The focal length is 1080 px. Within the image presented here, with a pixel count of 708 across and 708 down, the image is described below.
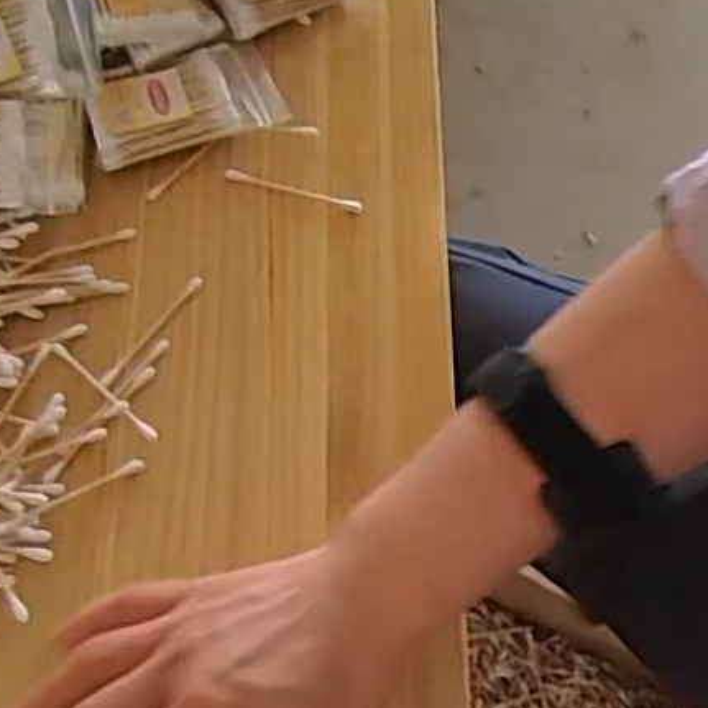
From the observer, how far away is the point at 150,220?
545mm

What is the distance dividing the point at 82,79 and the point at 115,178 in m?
0.05

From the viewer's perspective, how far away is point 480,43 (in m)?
1.24

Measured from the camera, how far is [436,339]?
526mm

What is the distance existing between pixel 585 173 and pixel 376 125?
2.046 feet

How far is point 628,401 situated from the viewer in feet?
1.13

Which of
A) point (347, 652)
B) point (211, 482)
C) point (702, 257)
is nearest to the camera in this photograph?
point (702, 257)

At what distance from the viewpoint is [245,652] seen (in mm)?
368

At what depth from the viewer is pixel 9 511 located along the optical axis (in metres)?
0.46

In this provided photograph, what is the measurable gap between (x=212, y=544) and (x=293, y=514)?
38mm

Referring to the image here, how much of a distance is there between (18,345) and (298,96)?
19.5cm

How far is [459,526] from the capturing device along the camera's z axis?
36.5cm

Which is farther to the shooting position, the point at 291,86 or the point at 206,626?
the point at 291,86

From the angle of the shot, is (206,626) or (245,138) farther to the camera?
(245,138)

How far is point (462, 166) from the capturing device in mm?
1172

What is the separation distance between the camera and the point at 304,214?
0.55m

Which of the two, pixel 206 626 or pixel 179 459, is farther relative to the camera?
pixel 179 459

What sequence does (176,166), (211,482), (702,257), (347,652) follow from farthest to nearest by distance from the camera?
(176,166) → (211,482) → (347,652) → (702,257)

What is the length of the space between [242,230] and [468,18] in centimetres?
80.4

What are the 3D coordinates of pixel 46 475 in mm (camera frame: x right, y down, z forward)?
(-135, 54, 475)

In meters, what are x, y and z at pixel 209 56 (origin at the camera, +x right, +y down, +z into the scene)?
(-0.075, -0.154, 0.567)

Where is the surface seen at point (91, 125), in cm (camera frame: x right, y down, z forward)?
(-13.2, -11.4, 54.7)

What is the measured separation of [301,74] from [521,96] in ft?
2.23
